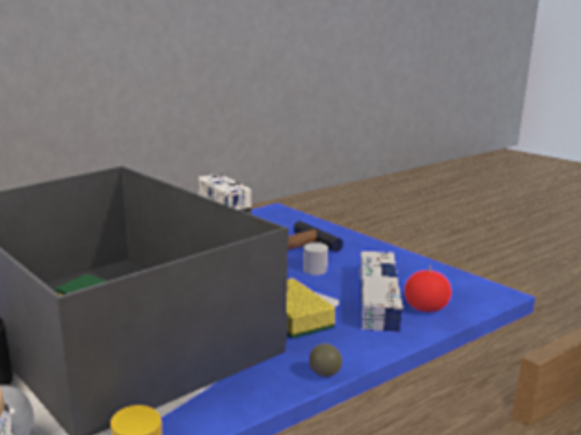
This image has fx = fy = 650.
Of the cylinder at (137, 434) and the box at (380, 293), which lies nearer to the camera?

cylinder

Of pixel (173, 282) and pixel (306, 228), which lies nearer to the camera?

pixel (173, 282)

Of pixel (198, 374) and pixel (58, 252), which lies nearer to the camera?

pixel (198, 374)

Of pixel (148, 217) and pixel (58, 356), which lies nearer to the camera?

pixel (58, 356)

